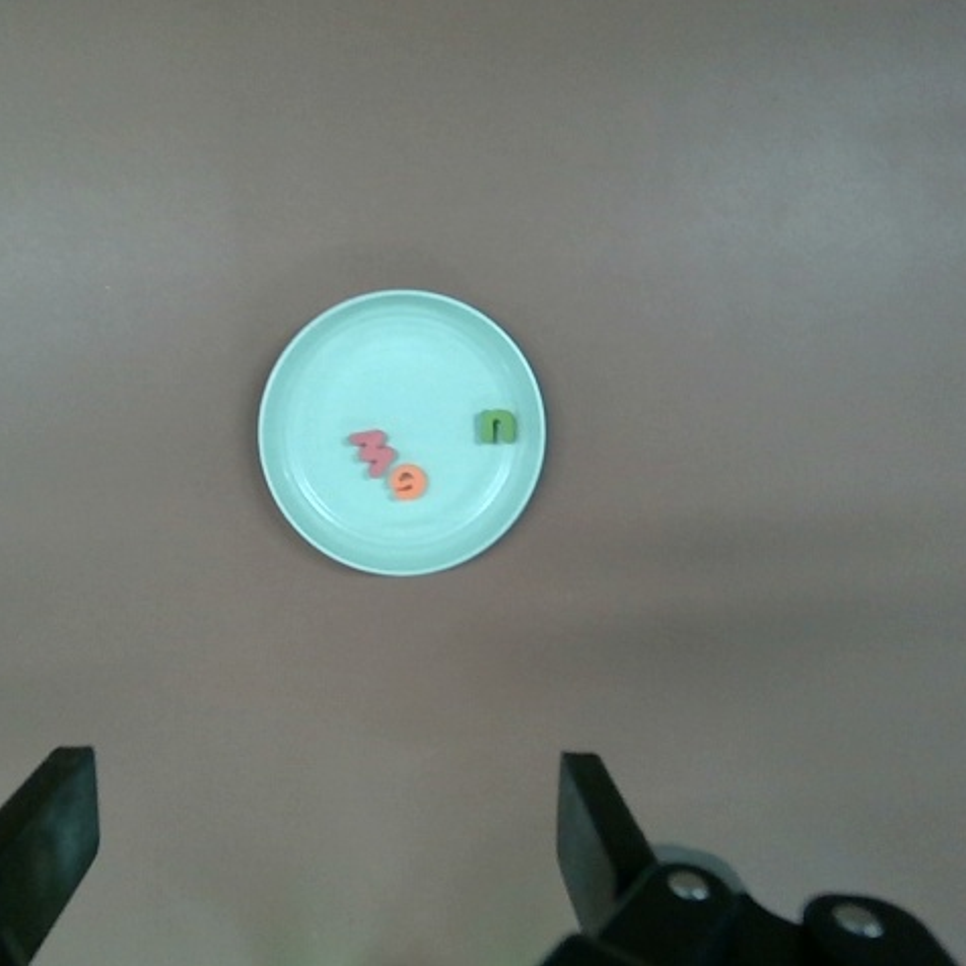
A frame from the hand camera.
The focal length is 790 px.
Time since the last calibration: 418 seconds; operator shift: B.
Ignoring left-right and up-down, how far ahead of the fingers along the gripper's pointing direction is the green plate located at (339, 380)?
about 15.9 in
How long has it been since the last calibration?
It has been 418 seconds since the last calibration.
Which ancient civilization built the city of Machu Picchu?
Machu Picchu was built by the Inca.
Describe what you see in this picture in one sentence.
A round mint-green plate holding three small letter- or number-shaped pieces in pink, orange and green sits on a plain grey-brown surface, with dark gripper fingers at the bottom edge.
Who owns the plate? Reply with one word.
Unknown
aim check on the green plate located at (339, 380), tolerance 1.7 in
nope
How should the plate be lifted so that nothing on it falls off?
Grip it by the rim and keep it level while lifting slowly.
